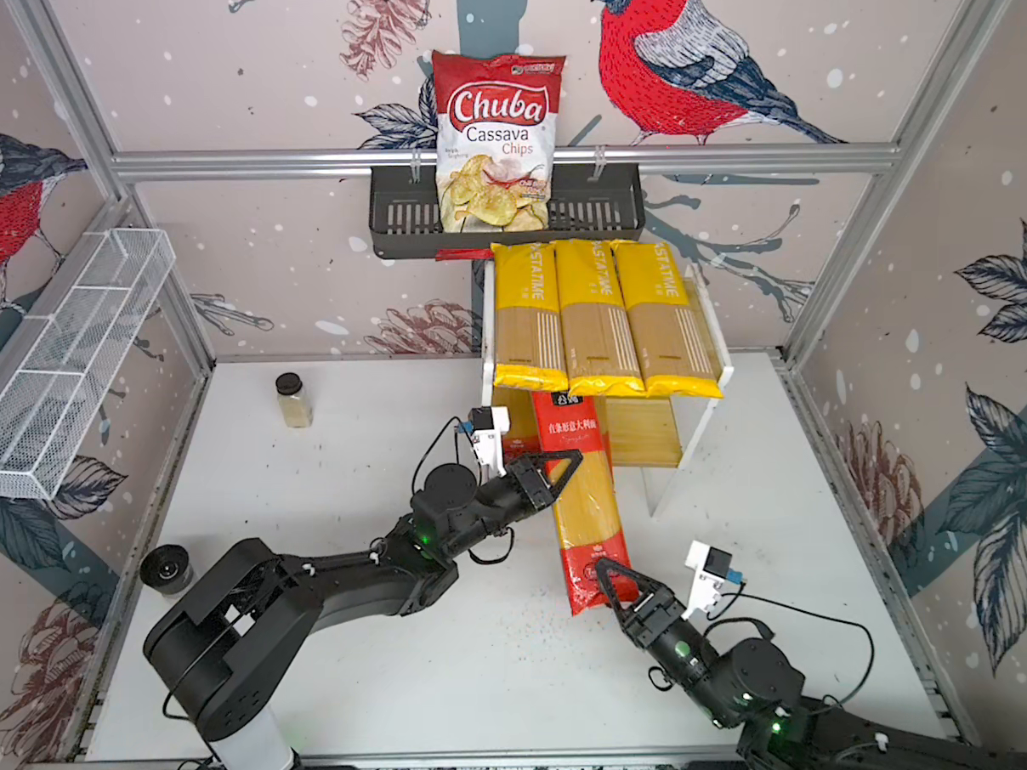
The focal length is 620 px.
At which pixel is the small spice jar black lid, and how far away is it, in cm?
(297, 409), 108.9 cm
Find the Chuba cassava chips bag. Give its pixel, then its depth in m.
(485, 187), 0.891 m
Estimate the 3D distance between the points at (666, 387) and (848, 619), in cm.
29.9
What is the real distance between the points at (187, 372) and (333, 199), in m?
0.498
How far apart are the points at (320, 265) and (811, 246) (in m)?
0.873
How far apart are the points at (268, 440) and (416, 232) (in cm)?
45.9
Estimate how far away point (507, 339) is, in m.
0.758
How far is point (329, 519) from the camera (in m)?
1.010
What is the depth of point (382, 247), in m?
0.939
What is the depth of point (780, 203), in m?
1.034
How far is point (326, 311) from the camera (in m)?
1.205
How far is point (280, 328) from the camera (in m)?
1.231
